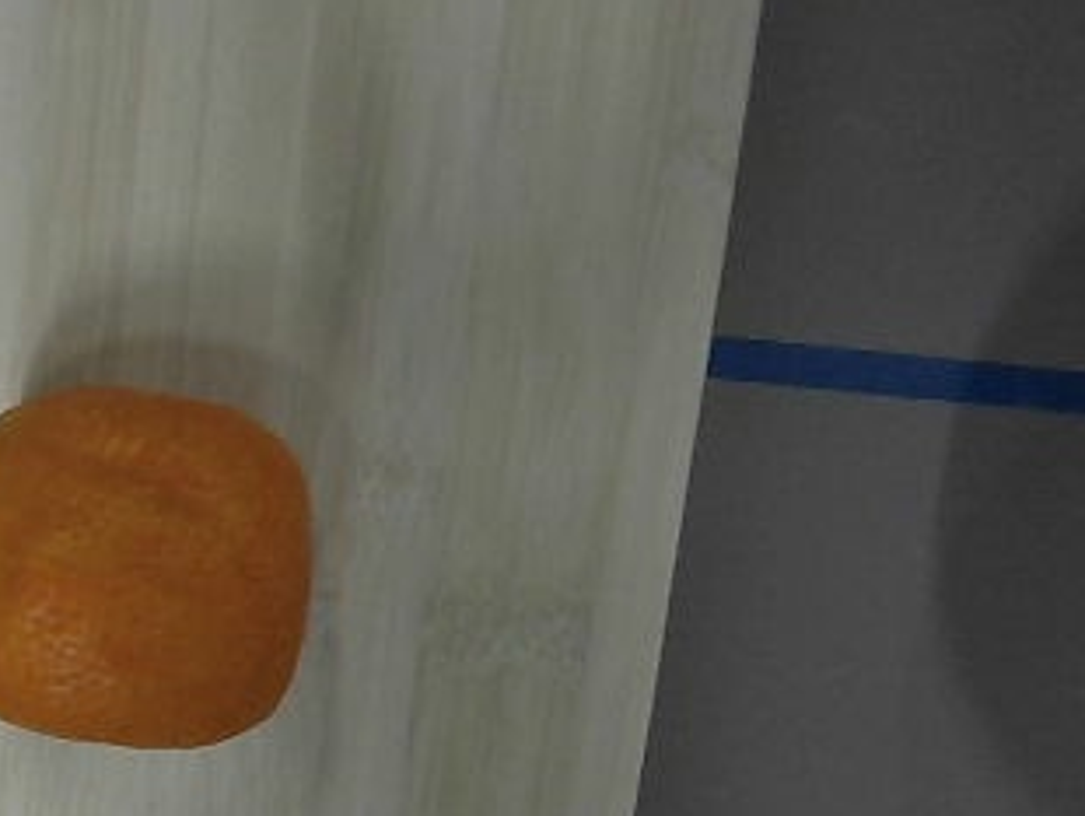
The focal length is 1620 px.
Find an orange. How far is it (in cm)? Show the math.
Location: (134, 523)
Edge pixels: (112, 740), (153, 392)
Size in pixels = √((153 − 112)² + (740 − 392)²) = 350 px
Real size ≈ 6.7 cm
Distance = focal length × real size / size in pixels = 1620 × 6.7 / 350 = 31.0 cm
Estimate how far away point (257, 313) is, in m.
0.352
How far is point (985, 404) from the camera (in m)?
0.371
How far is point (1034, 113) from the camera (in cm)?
35.6
